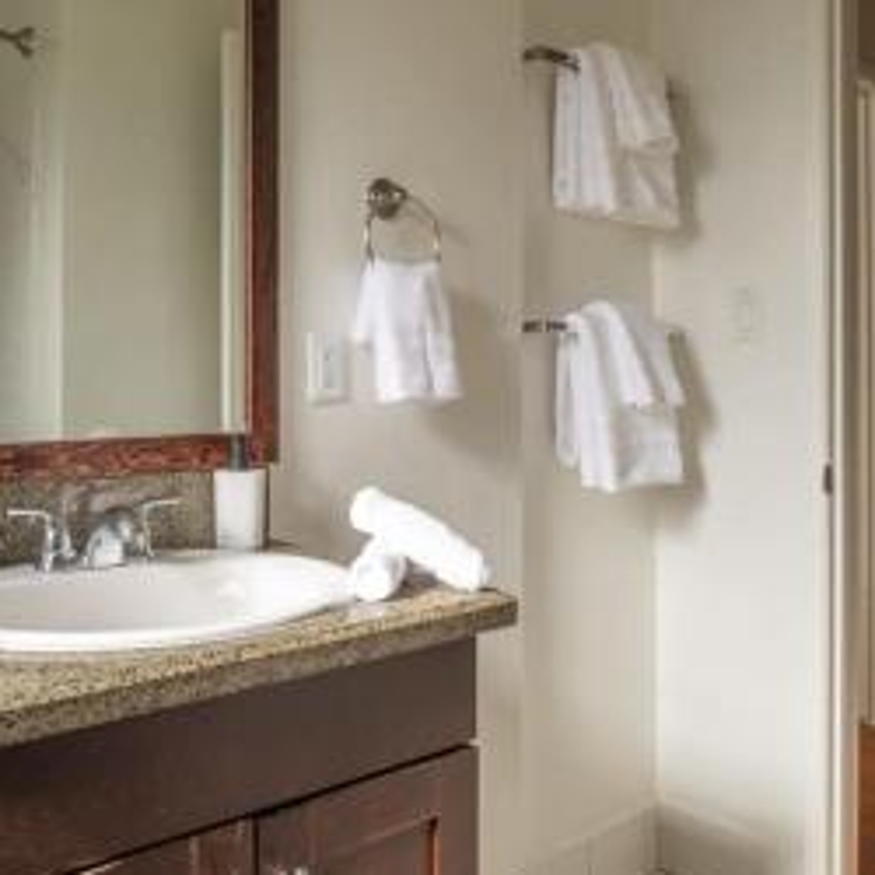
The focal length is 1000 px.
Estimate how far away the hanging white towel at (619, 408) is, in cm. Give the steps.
Edges: (612, 302), (612, 493)
Real size ~ 38.0 cm
Apparent size = 493 - 302 = 191 px
Depth = focal length * real size / apparent size = 1000 * 38.0 / 191 = 199.0 cm
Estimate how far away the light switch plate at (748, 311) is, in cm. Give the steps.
Edges: (744, 285), (747, 344)
Real size ~ 12.5 cm
Apparent size = sqrt((747 - 744)**2 + (344 - 285)**2) = 59 px
Depth = focal length * real size / apparent size = 1000 * 12.5 / 59 = 211.9 cm
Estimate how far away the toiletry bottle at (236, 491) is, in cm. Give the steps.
Edges: (239, 433), (239, 550)
Real size ~ 17.1 cm
Apparent size = 550 - 433 = 117 px
Depth = focal length * real size / apparent size = 1000 * 17.1 / 117 = 146.2 cm
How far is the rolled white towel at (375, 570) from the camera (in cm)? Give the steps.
Edges: (394, 550), (358, 600)
Real size ~ 7.1 cm
Apparent size = sqrt((394 - 358)**2 + (600 - 550)**2) = 62 px
Depth = focal length * real size / apparent size = 1000 * 7.1 / 62 = 114.5 cm
